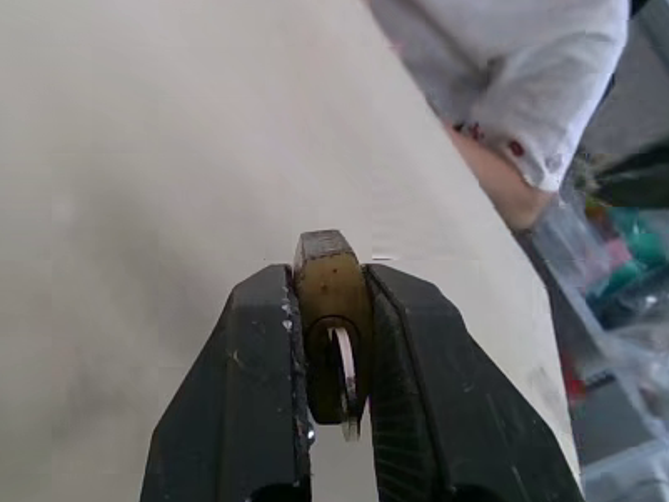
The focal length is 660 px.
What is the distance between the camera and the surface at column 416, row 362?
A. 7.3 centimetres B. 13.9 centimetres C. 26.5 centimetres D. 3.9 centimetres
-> A. 7.3 centimetres
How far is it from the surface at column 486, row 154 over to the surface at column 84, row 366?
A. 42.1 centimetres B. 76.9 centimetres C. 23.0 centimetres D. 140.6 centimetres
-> B. 76.9 centimetres
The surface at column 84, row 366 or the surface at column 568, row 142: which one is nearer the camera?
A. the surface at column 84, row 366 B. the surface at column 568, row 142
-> A. the surface at column 84, row 366
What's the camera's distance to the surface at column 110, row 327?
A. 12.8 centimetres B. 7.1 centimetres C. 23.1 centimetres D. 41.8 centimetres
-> A. 12.8 centimetres
